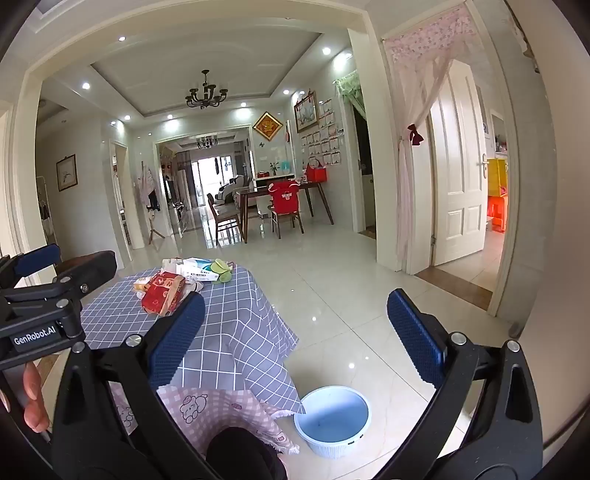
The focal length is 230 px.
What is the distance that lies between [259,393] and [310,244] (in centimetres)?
247.1

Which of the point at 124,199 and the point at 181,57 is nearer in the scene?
the point at 181,57

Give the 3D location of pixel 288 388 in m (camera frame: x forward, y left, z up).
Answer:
(0.477, 0.019, -0.386)

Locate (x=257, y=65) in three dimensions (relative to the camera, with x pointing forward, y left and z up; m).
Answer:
(2.573, 0.554, 2.425)

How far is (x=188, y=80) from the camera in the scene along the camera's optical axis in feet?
8.430

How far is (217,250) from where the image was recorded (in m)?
3.090

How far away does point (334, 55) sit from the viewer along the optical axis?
2.347 metres

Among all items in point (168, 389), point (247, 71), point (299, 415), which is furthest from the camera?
point (247, 71)

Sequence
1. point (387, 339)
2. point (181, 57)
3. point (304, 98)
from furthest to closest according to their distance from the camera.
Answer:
point (304, 98) > point (181, 57) > point (387, 339)

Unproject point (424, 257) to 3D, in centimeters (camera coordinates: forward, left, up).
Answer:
(166.9, -107.8, -18.9)

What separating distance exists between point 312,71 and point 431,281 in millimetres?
3229

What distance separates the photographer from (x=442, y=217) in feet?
5.230

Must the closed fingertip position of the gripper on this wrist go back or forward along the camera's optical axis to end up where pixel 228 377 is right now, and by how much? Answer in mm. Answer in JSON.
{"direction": "forward", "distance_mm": 183}

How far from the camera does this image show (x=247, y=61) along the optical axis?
7.862 ft

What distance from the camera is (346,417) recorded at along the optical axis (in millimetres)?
600

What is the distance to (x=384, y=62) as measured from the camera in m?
1.289

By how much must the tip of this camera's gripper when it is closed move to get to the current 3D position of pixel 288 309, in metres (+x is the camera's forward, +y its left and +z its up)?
(1.425, 0.055, -0.494)

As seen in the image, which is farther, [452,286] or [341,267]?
[341,267]

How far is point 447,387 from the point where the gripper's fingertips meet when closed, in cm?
9.7

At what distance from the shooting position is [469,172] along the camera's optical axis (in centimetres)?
154.1

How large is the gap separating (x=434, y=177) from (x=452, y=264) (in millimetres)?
818

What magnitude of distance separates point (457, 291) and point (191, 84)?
13.742ft

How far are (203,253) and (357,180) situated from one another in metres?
2.337

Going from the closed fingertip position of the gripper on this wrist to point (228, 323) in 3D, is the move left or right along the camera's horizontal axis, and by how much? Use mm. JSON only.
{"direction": "left", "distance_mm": 130}

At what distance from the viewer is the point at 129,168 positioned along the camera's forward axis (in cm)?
321.8

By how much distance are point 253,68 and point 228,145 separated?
2.414 meters
